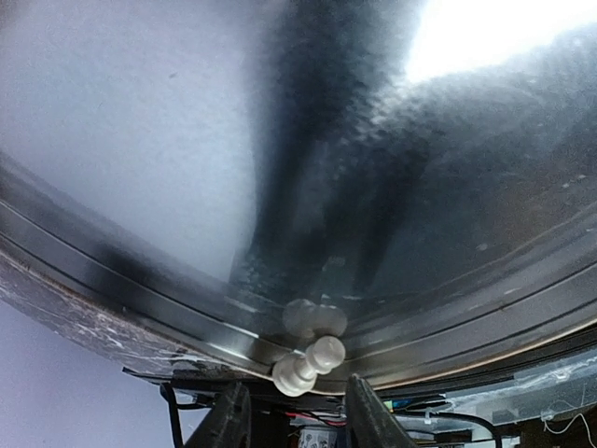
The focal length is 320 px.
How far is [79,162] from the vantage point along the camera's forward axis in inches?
2.26

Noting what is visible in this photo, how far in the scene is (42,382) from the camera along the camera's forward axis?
0.267 m

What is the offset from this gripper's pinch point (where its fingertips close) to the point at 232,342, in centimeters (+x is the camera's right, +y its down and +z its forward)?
(-2.5, -0.9, 2.5)

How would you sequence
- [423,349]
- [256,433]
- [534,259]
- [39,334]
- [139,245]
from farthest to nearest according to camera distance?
1. [39,334]
2. [256,433]
3. [423,349]
4. [139,245]
5. [534,259]

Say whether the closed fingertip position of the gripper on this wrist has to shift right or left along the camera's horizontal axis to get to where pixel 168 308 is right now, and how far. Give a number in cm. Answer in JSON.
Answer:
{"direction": "left", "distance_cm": 4.6}

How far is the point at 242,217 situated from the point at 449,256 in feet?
0.145

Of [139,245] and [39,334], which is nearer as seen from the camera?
[139,245]

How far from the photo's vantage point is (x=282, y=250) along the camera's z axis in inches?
2.77

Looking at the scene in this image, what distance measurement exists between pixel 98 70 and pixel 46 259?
7.8 cm

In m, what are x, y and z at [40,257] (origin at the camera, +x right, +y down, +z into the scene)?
(-0.083, 0.011, 0.084)

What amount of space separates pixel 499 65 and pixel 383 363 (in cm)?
12.1

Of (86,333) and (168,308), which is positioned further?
(86,333)

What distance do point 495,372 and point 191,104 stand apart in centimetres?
18.5

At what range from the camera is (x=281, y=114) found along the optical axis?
0.043 metres

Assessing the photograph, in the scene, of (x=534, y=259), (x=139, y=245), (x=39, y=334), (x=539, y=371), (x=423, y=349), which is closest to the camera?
(x=534, y=259)

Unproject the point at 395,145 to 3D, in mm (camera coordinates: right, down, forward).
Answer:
(15, -12, 44)

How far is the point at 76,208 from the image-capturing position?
0.236 ft

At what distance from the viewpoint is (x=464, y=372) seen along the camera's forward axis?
0.139 m

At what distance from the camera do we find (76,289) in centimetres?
8.8

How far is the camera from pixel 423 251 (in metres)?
0.063

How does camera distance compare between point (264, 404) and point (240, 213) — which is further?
point (264, 404)

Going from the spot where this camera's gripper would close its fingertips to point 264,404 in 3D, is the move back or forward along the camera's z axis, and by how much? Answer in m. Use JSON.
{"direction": "forward", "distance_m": 0.122}

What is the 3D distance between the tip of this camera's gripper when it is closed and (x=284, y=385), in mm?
23

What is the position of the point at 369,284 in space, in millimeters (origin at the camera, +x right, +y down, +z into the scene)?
(20, 14, 76)

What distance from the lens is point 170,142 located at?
5.0cm

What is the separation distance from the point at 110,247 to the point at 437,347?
0.114 meters

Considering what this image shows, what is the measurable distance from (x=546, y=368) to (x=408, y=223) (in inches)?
6.15
